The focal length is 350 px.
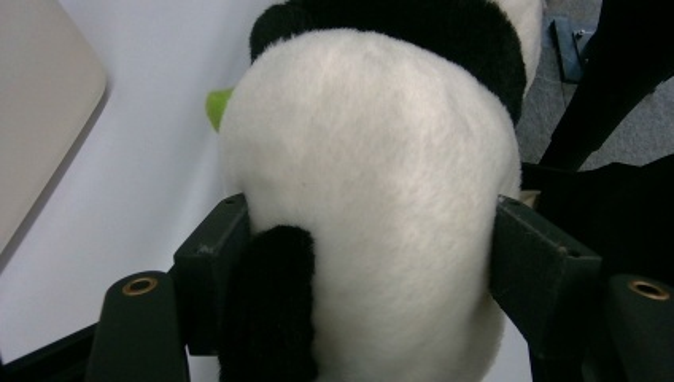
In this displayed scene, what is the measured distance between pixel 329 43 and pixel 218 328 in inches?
2.68

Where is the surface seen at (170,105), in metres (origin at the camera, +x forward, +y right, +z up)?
(0.253, -0.122, 0.063)

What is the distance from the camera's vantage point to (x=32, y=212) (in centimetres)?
21.7

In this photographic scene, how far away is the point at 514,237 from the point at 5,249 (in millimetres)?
273

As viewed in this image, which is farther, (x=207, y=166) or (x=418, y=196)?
(x=207, y=166)

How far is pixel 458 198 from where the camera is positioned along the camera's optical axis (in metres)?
0.07

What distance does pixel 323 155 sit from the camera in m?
0.07

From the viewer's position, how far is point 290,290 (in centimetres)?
7.1

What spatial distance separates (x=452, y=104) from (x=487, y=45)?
0.103ft

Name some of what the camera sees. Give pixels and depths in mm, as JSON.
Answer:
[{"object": "panda", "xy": [358, 183], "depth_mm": 72}]

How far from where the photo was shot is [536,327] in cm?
7.0

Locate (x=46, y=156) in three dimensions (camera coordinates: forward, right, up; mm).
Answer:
(211, -179, 21)

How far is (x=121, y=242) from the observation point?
21.0cm

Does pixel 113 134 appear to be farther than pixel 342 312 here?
Yes

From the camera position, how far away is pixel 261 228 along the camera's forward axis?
0.279 feet

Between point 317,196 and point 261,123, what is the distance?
2.4 cm

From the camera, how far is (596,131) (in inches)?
16.77

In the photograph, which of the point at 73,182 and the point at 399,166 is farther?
the point at 73,182
